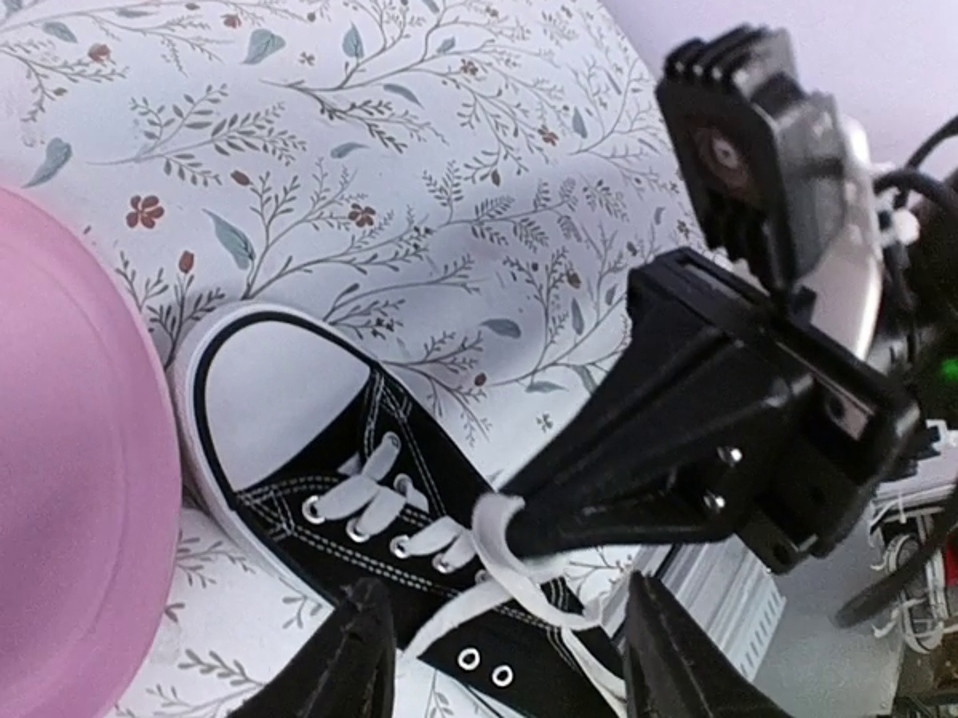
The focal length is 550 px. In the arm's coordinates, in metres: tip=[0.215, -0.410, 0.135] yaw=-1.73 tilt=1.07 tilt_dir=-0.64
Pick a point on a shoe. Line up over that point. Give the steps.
Shoe: pixel (322, 466)
Where the gripper would land: (322, 580)
Gap right in the image ≈ -0.005 m
Gap up in the image ≈ 0.038 m
Image right, in the arm's axes = (cos(yaw), sin(yaw)) = (cos(-1.73), sin(-1.73)) = (-0.159, -0.987)
Image up, in the arm's axes = (-sin(yaw), cos(yaw)) = (0.987, -0.159)
Move = gap right × image right + gap up × image up = -0.005 × (-0.159, -0.987) + 0.038 × (0.987, -0.159) = (0.038, -0.001) m
Goal = tip + move = (0.215, -0.410) + (0.038, -0.001) = (0.253, -0.411) m
Distance to move = √(0.038² + (-0.001)²) = 0.038 m
Already lined up (within 0.02 m)? 0.038 ≥ 0.02, so no
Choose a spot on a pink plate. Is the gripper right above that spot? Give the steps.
Pink plate: pixel (90, 474)
Where the gripper would land: (322, 580)
Gap right in the image ≈ -0.081 m
Gap up in the image ≈ 0.023 m
Image right, in the arm's axes = (cos(yaw), sin(yaw)) = (cos(-1.73), sin(-1.73)) = (-0.159, -0.987)
Image up, in the arm's axes = (-sin(yaw), cos(yaw)) = (0.987, -0.159)
Move = gap right × image right + gap up × image up = -0.081 × (-0.159, -0.987) + 0.023 × (0.987, -0.159) = (0.036, 0.076) m
Goal = tip + move = (0.215, -0.410) + (0.036, 0.076) = (0.251, -0.334) m
Distance to move = √(0.036² + 0.076²) = 0.084 m
Lined up (within 0.02 m)? 0.084 ≥ 0.02, so no
